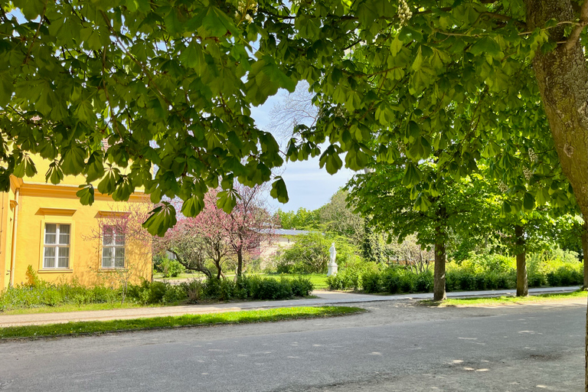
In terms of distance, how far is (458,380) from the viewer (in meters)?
5.77

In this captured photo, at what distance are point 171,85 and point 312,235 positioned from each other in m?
26.7

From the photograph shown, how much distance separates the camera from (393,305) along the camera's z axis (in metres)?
14.8

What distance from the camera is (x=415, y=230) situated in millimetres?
14031

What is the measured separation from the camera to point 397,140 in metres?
6.05

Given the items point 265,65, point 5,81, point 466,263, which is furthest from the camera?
point 466,263

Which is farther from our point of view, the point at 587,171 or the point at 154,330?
the point at 154,330

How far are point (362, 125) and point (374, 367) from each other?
4097 millimetres

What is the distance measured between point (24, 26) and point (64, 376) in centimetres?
457

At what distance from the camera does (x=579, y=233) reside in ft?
57.8

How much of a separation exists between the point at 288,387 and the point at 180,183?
3.35 meters

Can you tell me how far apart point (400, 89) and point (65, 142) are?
3.71 m

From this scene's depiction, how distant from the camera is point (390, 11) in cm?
270

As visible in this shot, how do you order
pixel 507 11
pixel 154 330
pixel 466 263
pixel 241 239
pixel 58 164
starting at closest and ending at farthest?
pixel 58 164, pixel 507 11, pixel 154 330, pixel 241 239, pixel 466 263

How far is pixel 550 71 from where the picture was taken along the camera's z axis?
3.79 m

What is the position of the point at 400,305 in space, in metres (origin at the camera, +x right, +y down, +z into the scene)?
(3.59, 3.72, 14.77)

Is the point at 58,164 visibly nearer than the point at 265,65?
No

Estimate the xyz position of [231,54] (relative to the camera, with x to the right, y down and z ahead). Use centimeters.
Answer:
(-27, -62, 190)

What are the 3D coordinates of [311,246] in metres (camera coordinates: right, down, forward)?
(1.21, 3.51, 30.55)

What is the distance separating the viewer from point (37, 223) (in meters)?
15.6

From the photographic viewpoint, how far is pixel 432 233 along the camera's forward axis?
14109 millimetres

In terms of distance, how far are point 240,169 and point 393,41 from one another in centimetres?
126

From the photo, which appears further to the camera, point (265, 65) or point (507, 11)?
point (507, 11)
